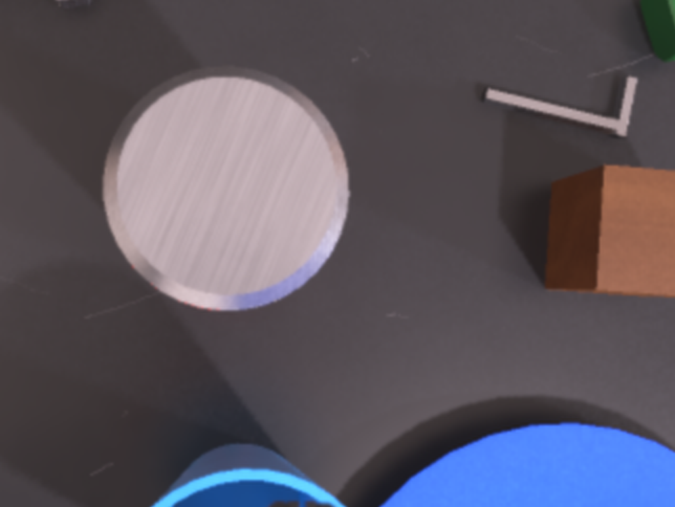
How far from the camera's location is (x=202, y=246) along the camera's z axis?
0.204 metres

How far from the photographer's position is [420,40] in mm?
342

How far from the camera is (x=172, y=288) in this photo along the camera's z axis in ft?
0.669

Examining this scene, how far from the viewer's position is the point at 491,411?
34.0cm

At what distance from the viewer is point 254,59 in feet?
1.086

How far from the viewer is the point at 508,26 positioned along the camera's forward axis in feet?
1.142
